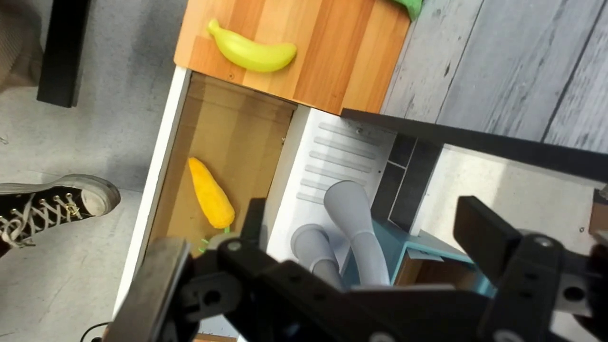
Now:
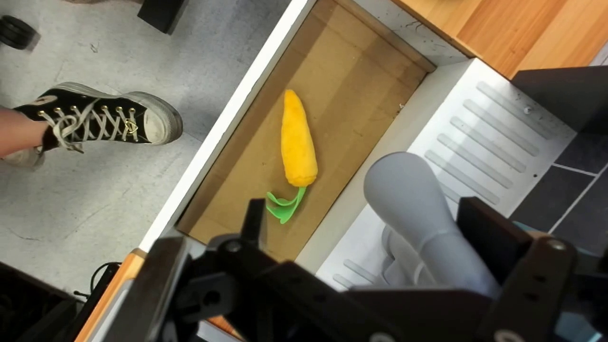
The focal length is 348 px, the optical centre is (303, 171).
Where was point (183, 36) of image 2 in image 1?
[88, 104]
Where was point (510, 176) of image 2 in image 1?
[363, 177]
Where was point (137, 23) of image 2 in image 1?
[39, 104]
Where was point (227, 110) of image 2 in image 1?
[145, 197]
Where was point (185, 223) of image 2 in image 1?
hidden
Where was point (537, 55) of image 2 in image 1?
[351, 94]
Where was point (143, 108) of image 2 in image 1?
[78, 190]
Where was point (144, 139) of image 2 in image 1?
[88, 215]
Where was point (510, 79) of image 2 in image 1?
[339, 114]
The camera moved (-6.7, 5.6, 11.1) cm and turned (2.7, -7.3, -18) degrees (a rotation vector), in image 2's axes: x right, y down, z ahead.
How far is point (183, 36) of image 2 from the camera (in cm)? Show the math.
Match in image 1: (88, 104)
Lens distortion: small
Corrected for the turn = (88, 104) rotated by (-2.7, 7.3, 18) degrees = (172, 72)
Disparity in y = 72 - 36 = 36 px
Pixels from centre = 72 - 171 = -99 px
Depth = (focal length × move down - pixels from centre × move ahead) / disparity = (348 × 5.6 - (-99) × 11.1) / 36 = (1948.8 - (-1098.9)) / 36 = 3047.7 / 36 = 84.7 cm
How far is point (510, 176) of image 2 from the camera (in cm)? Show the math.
Match in image 1: (363, 177)
Lens distortion: small
Corrected for the turn = (363, 177) rotated by (-2.7, 7.3, 18) degrees = (402, 220)
Disparity in x = 402 - 510 = -108 px
Pixels from centre = 402 - 303 = 99 px
Depth = (focal length × move right - pixels from centre × move ahead) / disparity = (348 × (-6.7) - 99 × 11.1) / (-108) = (-2331.6 - 1098.9) / (-108) = -3430.5 / (-108) = 31.8 cm
